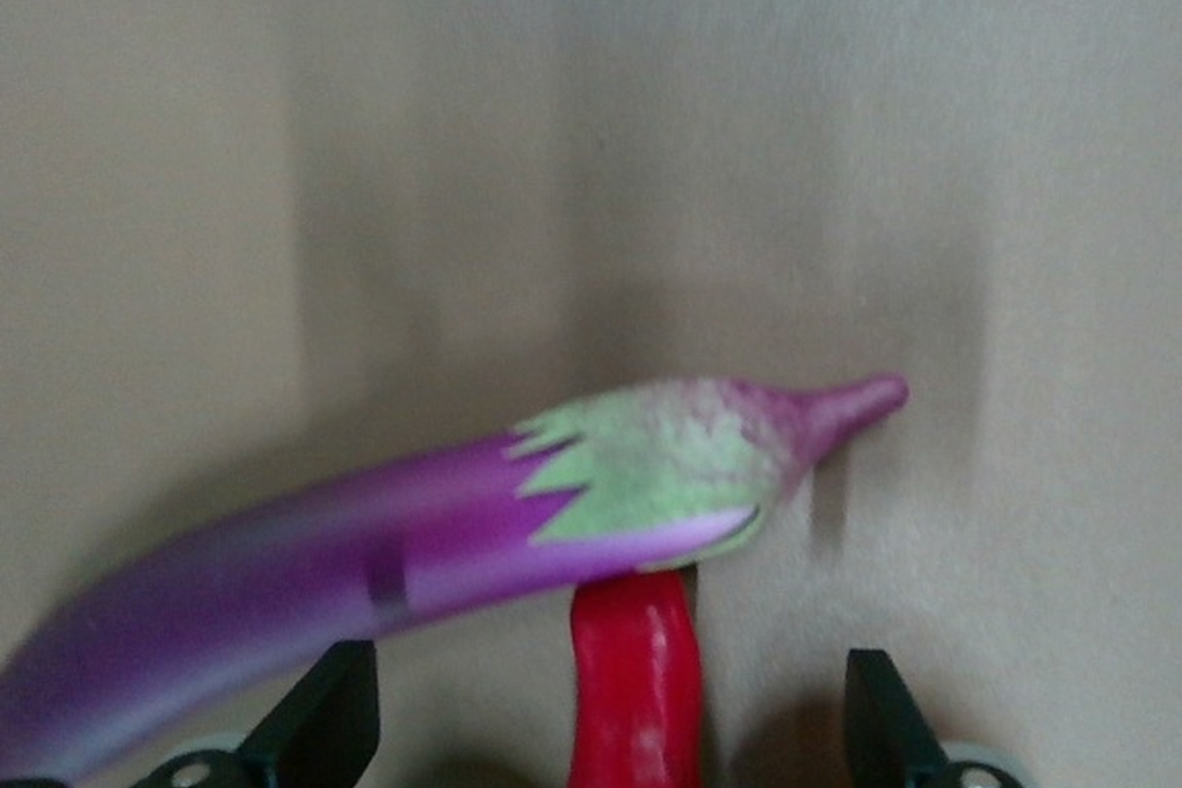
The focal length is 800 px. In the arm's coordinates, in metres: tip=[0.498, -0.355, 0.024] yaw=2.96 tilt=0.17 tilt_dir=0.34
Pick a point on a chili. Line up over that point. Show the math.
Chili: pixel (637, 756)
Where the gripper would land: (613, 695)
Error right in the image ≈ 0.006 m
Error up in the image ≈ -0.007 m
Image right, in the arm's axes = (cos(yaw), sin(yaw)) = (cos(2.96), sin(2.96)) = (-0.984, 0.181)
Image up, in the arm's axes = (-sin(yaw), cos(yaw)) = (-0.181, -0.984)
Move = error right × image right + error up × image up = 0.006 × (-0.984, 0.181) + (-0.007) × (-0.181, -0.984) = (-0.005, 0.008) m
New position = tip + move = (0.498, -0.355) + (-0.005, 0.008) = (0.493, -0.347) m
Distance to move = √((-0.005)² + 0.008²) = 0.009 m
Lined up already (within 0.02 m)? 0.009 < 0.02, so yes
